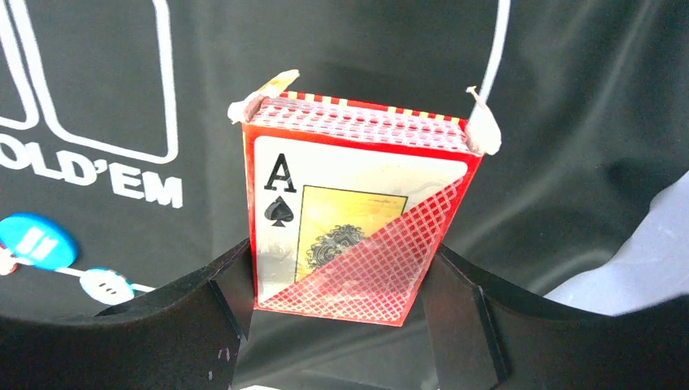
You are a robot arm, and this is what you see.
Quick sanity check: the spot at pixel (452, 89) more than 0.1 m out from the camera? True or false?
True
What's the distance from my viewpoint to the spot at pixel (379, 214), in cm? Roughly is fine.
11 cm
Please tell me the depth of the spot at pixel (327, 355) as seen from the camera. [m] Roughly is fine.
0.28 m
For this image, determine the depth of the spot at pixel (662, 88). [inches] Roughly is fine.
6 in
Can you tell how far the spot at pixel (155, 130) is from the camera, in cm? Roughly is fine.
19 cm
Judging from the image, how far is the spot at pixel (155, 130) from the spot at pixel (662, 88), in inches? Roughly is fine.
10 in
